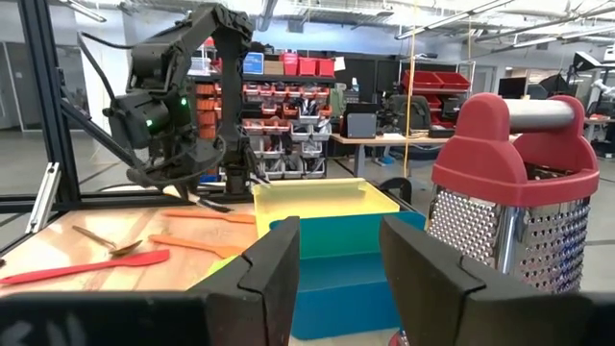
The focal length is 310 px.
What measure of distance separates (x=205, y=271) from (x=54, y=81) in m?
0.496

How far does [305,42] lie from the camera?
15.346 feet

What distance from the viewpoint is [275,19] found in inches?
179.71

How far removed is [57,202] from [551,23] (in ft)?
20.224

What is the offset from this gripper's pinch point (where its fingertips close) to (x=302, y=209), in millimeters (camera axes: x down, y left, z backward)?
(57, 25, -579)

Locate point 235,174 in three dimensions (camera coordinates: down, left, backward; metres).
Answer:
(-0.001, 0.171, -0.733)

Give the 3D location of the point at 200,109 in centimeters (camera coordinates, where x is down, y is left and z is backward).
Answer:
(-53.6, 88.2, -252.2)

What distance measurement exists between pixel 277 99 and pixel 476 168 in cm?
220.5

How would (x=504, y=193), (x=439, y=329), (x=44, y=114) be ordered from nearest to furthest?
(x=439, y=329) < (x=504, y=193) < (x=44, y=114)

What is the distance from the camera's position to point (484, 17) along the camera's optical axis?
4.642 m

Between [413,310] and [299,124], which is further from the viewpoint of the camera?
[299,124]

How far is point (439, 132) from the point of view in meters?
2.629

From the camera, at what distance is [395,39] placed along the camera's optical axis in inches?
191.87

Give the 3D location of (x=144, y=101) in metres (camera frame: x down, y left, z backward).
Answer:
(-0.106, 0.237, -0.445)

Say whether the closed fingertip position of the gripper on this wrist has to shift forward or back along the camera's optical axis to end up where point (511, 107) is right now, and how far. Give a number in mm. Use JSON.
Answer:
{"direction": "forward", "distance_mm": 104}

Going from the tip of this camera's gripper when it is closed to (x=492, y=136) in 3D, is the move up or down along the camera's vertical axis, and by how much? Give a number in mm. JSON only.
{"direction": "up", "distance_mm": 43}

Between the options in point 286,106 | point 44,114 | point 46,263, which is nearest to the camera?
point 46,263

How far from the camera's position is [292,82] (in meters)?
2.332

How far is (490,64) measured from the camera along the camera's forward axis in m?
5.036

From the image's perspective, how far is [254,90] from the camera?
2.254 m

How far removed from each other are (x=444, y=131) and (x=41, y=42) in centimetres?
264.7

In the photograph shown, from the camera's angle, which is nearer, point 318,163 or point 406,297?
point 406,297

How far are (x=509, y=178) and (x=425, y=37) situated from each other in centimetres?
548.0

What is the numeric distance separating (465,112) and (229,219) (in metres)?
0.521

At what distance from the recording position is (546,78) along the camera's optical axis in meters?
4.979

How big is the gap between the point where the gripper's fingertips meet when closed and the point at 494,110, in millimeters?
155

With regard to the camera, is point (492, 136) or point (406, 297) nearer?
point (406, 297)
